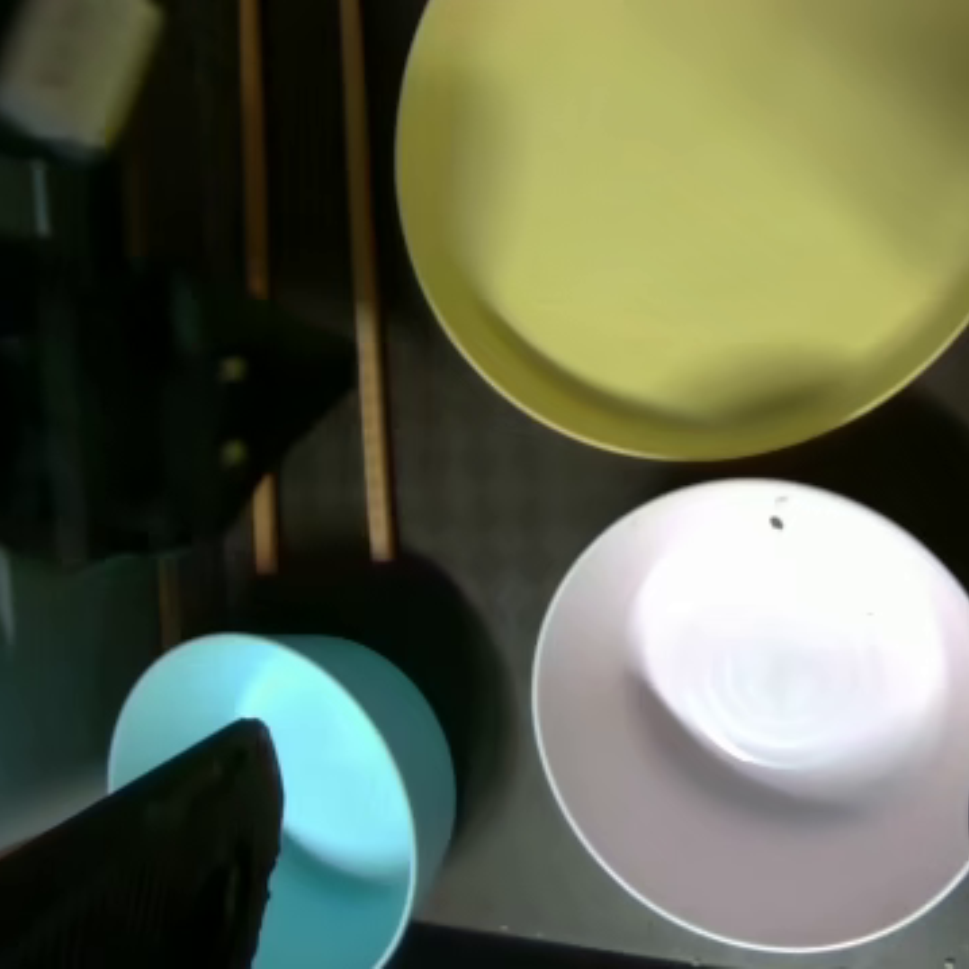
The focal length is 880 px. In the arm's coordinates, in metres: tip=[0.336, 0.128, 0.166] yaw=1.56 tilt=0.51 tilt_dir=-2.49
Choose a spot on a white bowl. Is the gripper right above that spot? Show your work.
White bowl: at (770, 684)
Going straight down, the gripper lands at: (808, 579)
Offset right in the picture ≈ -0.012 m
Offset up in the picture ≈ -0.032 m
Picture right, in the arm's axes = (cos(yaw), sin(yaw)) = (cos(1.56), sin(1.56)) = (0.011, 1.000)
Picture up, in the arm's axes = (-sin(yaw), cos(yaw)) = (-1.000, 0.011)
Move = offset right × picture right + offset up × picture up = -0.012 × (0.011, 1.000) + (-0.032) × (-1.000, 0.011) = (0.032, -0.012) m
Target = tip + move = (0.336, 0.128) + (0.032, -0.012) = (0.368, 0.116) m
Length of the move = √(0.032² + (-0.012)²) = 0.034 m
Lined up (within 0.02 m)? 0.034 ≥ 0.02, so no
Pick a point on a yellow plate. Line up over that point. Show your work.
Yellow plate: at (716, 176)
Going straight down, the gripper lands at: (808, 579)
Offset right in the picture ≈ -0.028 m
Offset up in the picture ≈ 0.118 m
Picture right, in the arm's axes = (cos(yaw), sin(yaw)) = (cos(1.56), sin(1.56)) = (0.011, 1.000)
Picture up, in the arm's axes = (-sin(yaw), cos(yaw)) = (-1.000, 0.011)
Move = offset right × picture right + offset up × picture up = -0.028 × (0.011, 1.000) + 0.118 × (-1.000, 0.011) = (-0.118, -0.027) m
Target = tip + move = (0.336, 0.128) + (-0.118, -0.027) = (0.218, 0.101) m
Length of the move = √((-0.118)² + (-0.027)²) = 0.121 m
Lined up before moving (within 0.02 m)? 0.121 ≥ 0.02, so no
